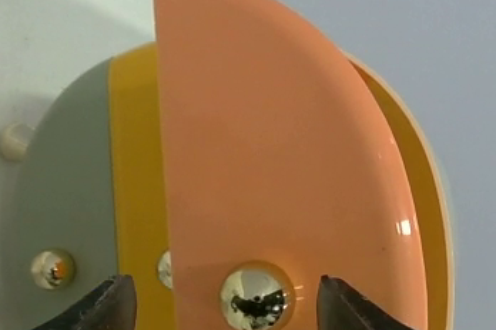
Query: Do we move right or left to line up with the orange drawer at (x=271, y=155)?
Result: Relative to my fingers, the orange drawer at (x=271, y=155) is on my right.
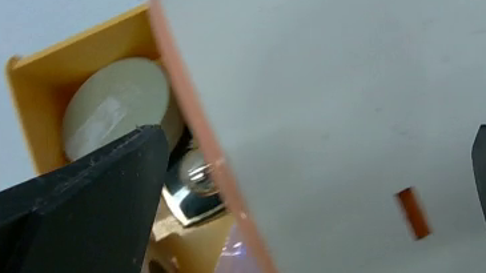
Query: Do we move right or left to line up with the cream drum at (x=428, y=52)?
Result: Relative to my fingers, the cream drum at (x=428, y=52) is on my right.
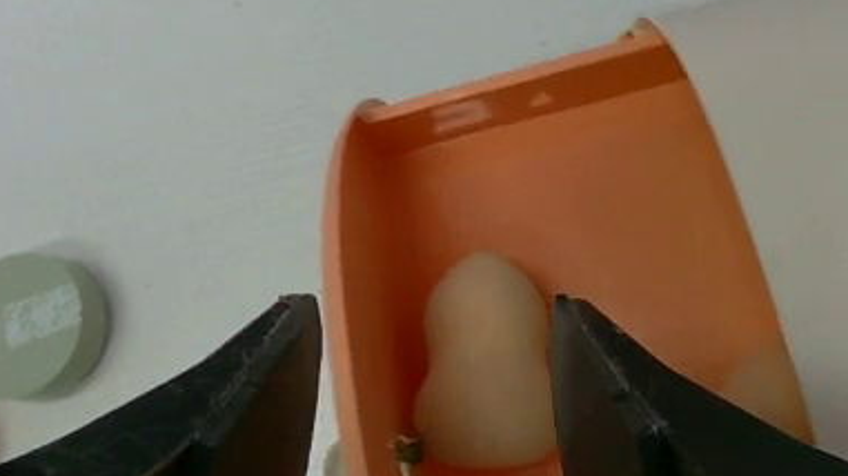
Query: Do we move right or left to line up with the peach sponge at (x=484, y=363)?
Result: Relative to my fingers, the peach sponge at (x=484, y=363) is on my right.
